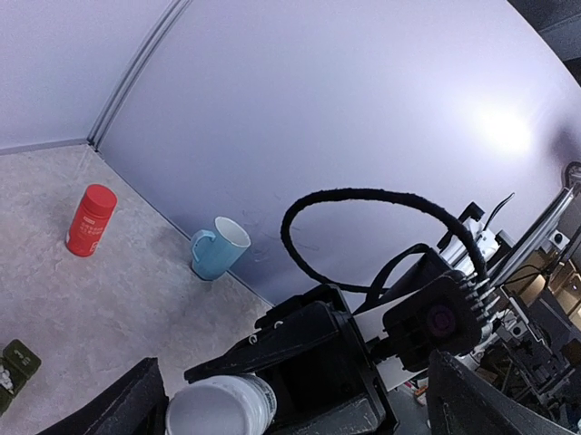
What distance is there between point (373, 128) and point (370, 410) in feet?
1.997

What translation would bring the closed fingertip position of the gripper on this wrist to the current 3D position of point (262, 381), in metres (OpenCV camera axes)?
(-0.014, 0.023, 0.037)

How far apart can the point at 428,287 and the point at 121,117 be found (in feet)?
2.731

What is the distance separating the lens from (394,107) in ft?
2.085

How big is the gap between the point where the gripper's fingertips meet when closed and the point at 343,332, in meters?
0.073

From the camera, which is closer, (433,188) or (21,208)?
(21,208)

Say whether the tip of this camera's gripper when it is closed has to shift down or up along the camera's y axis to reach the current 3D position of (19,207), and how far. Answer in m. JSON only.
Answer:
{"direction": "up", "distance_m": 0.068}

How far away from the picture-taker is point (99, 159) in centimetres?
65.8

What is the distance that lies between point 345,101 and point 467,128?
0.283 m

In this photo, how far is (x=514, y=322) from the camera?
28.34 inches

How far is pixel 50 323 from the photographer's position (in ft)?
1.002

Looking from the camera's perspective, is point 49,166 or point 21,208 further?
point 49,166

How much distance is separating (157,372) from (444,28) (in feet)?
2.536

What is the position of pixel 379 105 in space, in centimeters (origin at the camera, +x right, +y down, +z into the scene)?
(18.6, -24.0, 63.9)

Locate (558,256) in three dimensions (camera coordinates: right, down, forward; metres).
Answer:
(0.616, 0.090, 0.556)

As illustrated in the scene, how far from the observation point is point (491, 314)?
112 mm

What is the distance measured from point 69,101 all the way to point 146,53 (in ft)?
0.725

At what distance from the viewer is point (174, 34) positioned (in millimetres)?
654

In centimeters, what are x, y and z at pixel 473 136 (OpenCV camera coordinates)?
(40.7, -18.3, 62.4)

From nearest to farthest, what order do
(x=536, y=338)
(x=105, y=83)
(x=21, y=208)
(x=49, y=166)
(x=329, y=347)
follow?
1. (x=329, y=347)
2. (x=21, y=208)
3. (x=49, y=166)
4. (x=536, y=338)
5. (x=105, y=83)

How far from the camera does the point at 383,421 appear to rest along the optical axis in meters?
0.149

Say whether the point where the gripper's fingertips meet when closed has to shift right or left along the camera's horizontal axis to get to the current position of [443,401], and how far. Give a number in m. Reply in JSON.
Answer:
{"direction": "right", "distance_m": 0.045}

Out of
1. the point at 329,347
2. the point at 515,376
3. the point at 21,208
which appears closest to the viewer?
the point at 329,347

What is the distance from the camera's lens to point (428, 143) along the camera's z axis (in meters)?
0.644

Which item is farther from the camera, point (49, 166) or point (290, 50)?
point (290, 50)

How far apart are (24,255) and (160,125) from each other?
0.472m

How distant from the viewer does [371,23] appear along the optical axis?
0.593 metres
